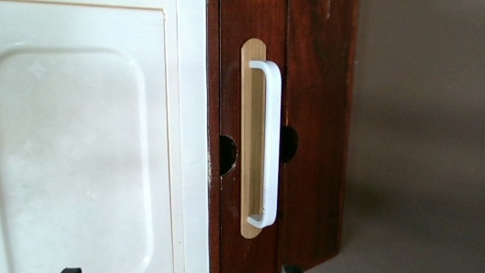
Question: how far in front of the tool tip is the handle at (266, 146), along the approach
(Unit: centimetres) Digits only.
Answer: 18.0

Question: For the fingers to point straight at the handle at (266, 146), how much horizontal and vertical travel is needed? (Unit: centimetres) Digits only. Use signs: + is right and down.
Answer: (7.0, -1.8)

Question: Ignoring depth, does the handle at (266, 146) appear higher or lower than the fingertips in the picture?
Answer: higher

